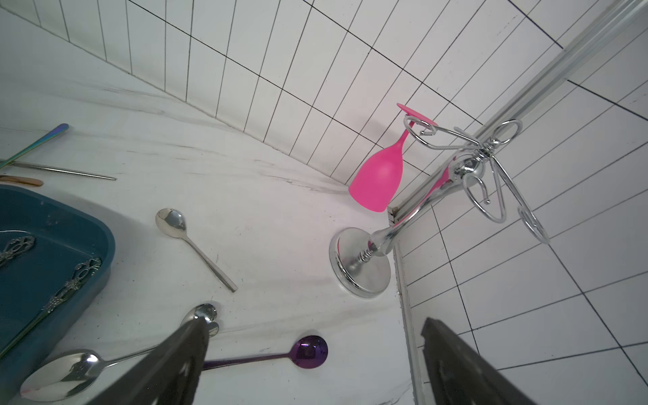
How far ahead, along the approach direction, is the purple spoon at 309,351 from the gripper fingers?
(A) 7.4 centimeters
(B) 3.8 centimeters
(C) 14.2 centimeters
C

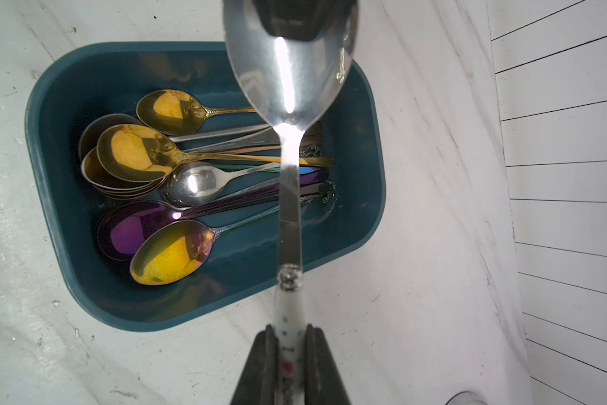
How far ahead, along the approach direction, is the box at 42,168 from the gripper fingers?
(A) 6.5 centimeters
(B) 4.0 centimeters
A

